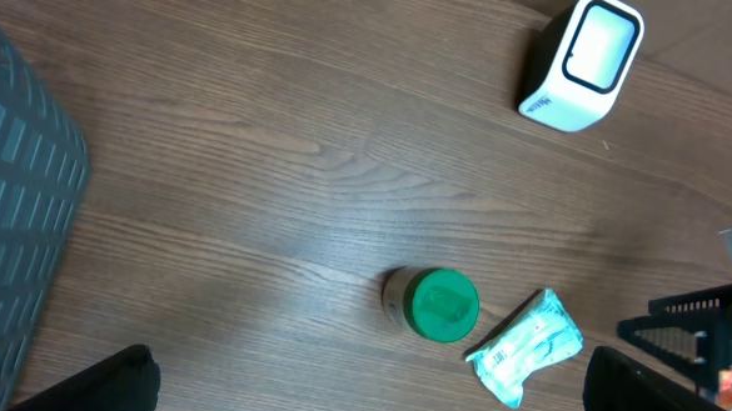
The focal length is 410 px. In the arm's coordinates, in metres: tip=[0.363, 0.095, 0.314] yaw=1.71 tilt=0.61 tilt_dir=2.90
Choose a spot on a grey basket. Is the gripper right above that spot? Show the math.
Grey basket: at (21, 168)
Going straight down, the gripper lands at: (272, 291)
Gap right in the image: about -0.155 m
Gap up in the image: about 0.079 m
Image right, in the arm's axes = (cos(yaw), sin(yaw)) = (cos(1.71), sin(1.71)) = (-0.139, 0.990)
Image up, in the arm's axes = (-sin(yaw), cos(yaw)) = (-0.990, -0.139)
Move = gap right * image right + gap up * image up = -0.155 * (-0.139, 0.990) + 0.079 * (-0.990, -0.139) = (-0.057, -0.164) m
Target = tip + move = (0.363, 0.095) + (-0.057, -0.164) = (0.306, -0.069) m
Distance to move = sqrt((-0.057)^2 + (-0.164)^2) = 0.174 m
Lined up (within 0.02 m)? 0.174 >= 0.02, so no
